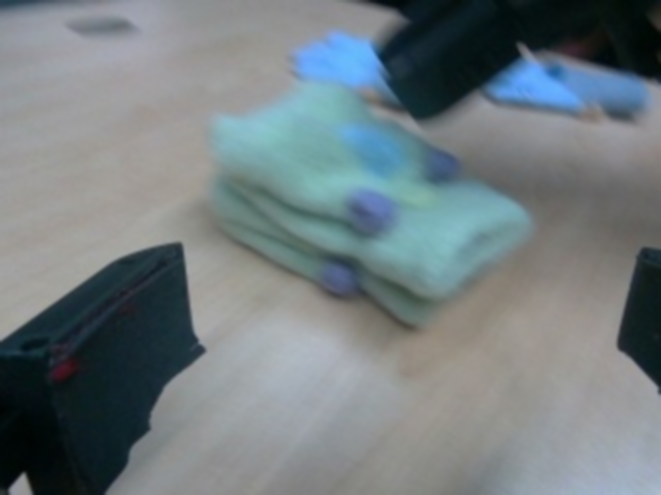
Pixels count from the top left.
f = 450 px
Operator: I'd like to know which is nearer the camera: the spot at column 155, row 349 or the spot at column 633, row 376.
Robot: the spot at column 155, row 349
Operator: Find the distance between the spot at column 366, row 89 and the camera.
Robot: 29.6 cm
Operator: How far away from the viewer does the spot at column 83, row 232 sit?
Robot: 19.4 cm
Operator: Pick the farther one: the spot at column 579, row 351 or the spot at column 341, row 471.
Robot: the spot at column 579, row 351
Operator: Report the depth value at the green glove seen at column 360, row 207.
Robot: 14.9 cm
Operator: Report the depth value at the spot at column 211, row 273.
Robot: 17.6 cm
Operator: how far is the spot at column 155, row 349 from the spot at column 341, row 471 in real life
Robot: 6.8 cm
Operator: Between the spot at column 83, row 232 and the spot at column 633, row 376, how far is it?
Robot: 21.6 cm
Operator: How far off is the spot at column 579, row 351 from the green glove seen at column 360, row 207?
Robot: 9.2 cm
